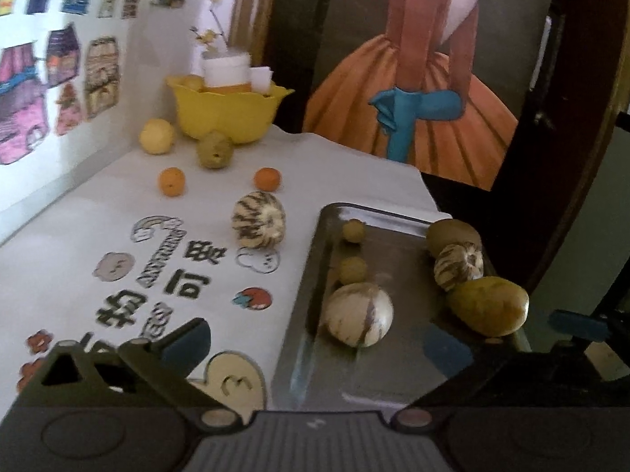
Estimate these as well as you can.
If the photo were a map with north at the top, would the striped melon at pixel [259, 218] be north of the yellow fruit at pixel [157, 133]?
no
Is a right pan the correct fix for the orange dress at pixel [466, 149] being off-centre?
yes
Explaining to a person looking back at the camera: is the yellow fruit at pixel [157, 133] on their left or right relative to the orange dress at pixel [466, 149]?
right
